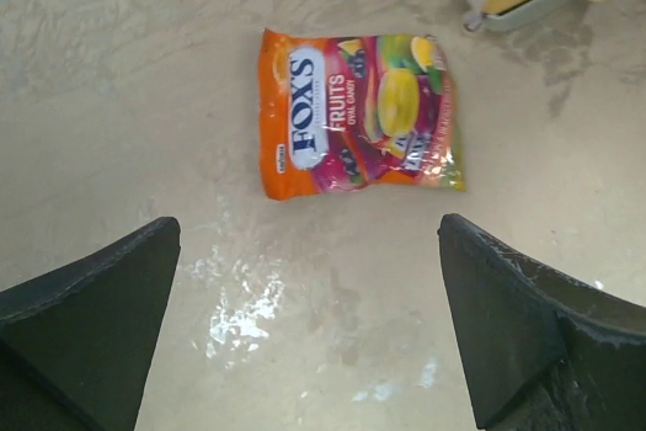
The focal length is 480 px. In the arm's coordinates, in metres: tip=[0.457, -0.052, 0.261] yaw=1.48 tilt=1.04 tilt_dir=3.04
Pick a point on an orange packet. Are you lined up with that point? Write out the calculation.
Orange packet: pixel (357, 110)
Where the gripper would land, going straight down: (319, 240)
Error right in the image ≈ 0.029 m
Error up in the image ≈ 0.096 m
Image right, in the arm's axes = (cos(yaw), sin(yaw)) = (cos(1.48), sin(1.48)) = (0.091, 0.996)
Image up, in the arm's axes = (-sin(yaw), cos(yaw)) = (-0.996, 0.091)
Move = error right · image right + error up · image up = 0.029 · (0.091, 0.996) + 0.096 · (-0.996, 0.091) = (-0.093, 0.038) m
Goal = tip + move = (0.457, -0.052) + (-0.093, 0.038) = (0.364, -0.014) m
Distance to move = √((-0.093)² + 0.038²) = 0.100 m
Lined up (within 0.02 m)? 0.100 ≥ 0.02, so no
